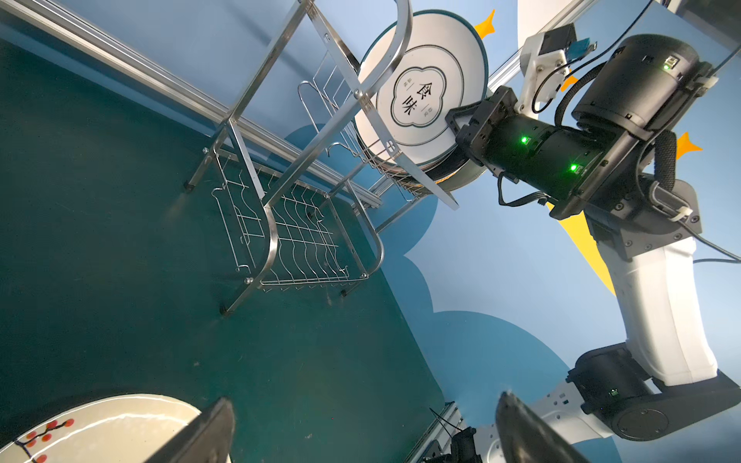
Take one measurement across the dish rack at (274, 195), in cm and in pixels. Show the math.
Physical size: about 47.6 cm
Opposite edges: (281, 28), (344, 295)
Apparent size = sqrt((344 - 281)^2 + (295 - 28)^2) = 274 px
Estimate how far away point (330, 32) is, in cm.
29.6
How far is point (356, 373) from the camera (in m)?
0.523
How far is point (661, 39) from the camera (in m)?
0.203
